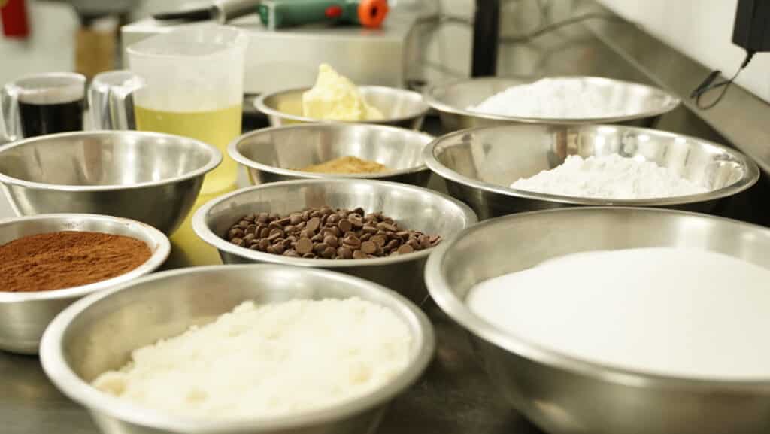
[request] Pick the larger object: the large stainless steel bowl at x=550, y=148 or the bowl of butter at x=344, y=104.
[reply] large stainless steel bowl
